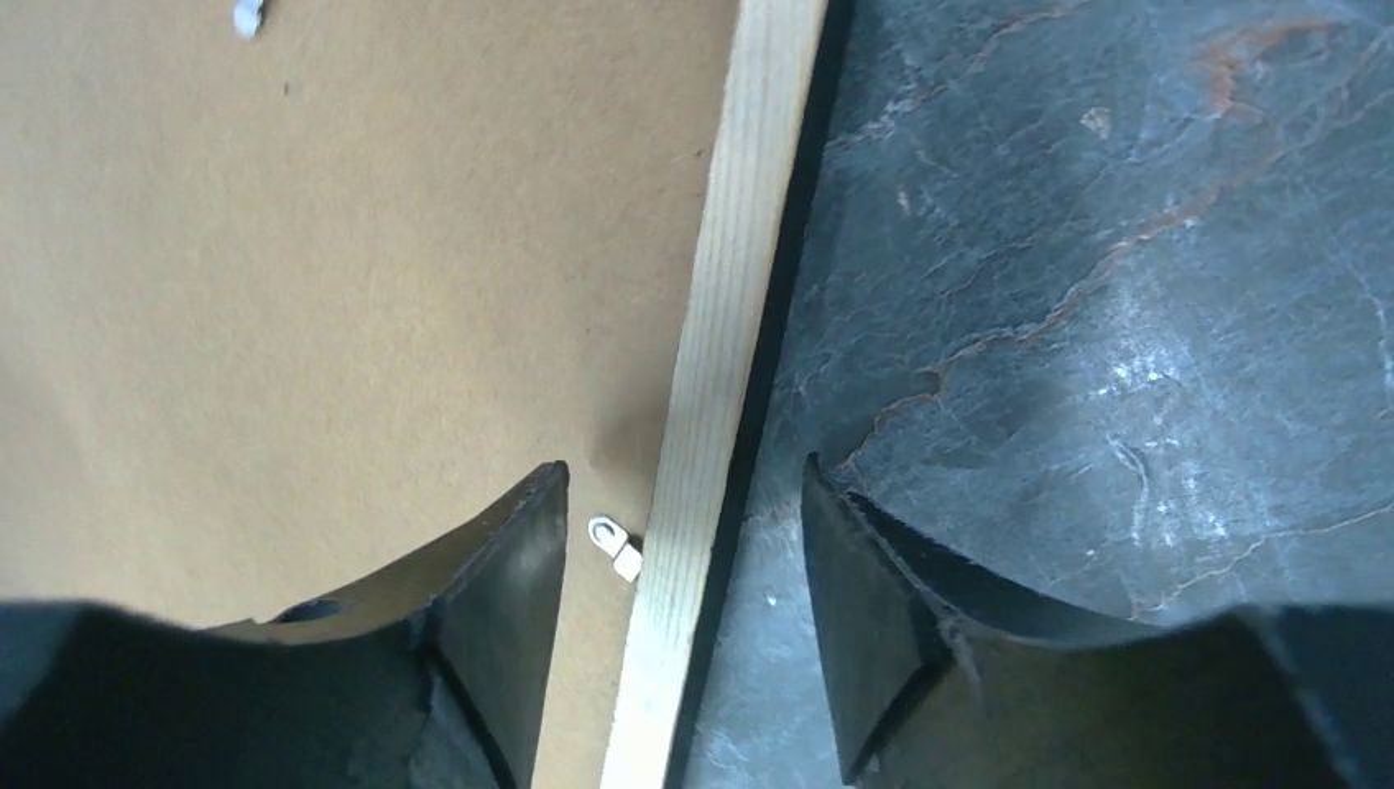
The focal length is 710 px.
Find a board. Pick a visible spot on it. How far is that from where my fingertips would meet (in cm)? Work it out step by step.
Where the fingertips would meet: pixel (685, 477), depth ≈ 15.0 cm
Board: pixel (766, 69), depth ≈ 12.0 cm
Ahead = object depth - fingertip depth = 12.0 - 15.0 = -3.0 cm
Right of the fingertips ≈ 1.4 cm
Down from the fingertips ≈ -7.2 cm
Total distance = √(ahead² + right² + down²) = √((-3.0)² + 1.4² + (-7.2)²) = 7.9 cm
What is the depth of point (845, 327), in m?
0.143
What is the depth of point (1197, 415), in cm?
12.2
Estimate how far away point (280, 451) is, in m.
0.204
